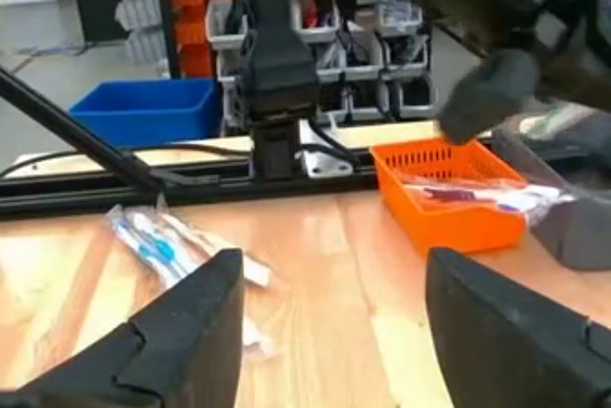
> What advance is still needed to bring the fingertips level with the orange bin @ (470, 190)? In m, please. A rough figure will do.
0.39
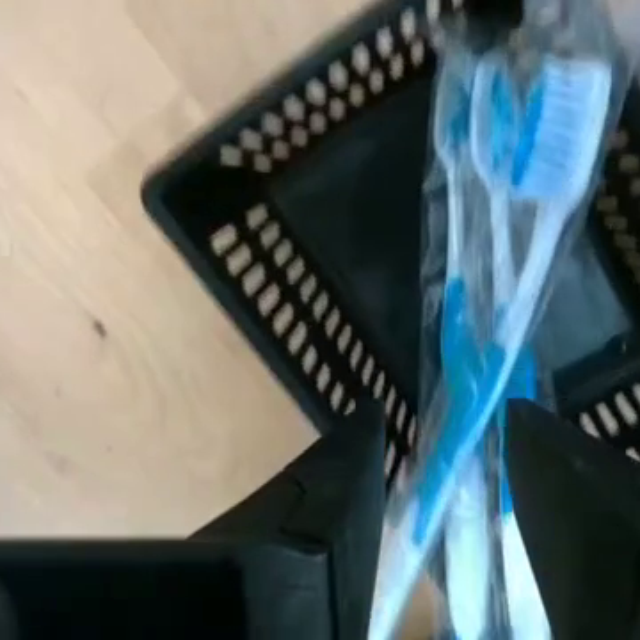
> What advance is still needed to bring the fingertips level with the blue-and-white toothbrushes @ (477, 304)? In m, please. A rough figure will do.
0.05
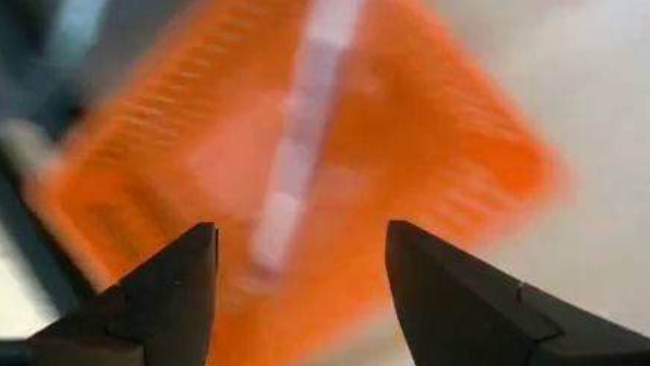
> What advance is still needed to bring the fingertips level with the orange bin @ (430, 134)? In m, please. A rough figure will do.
0.08
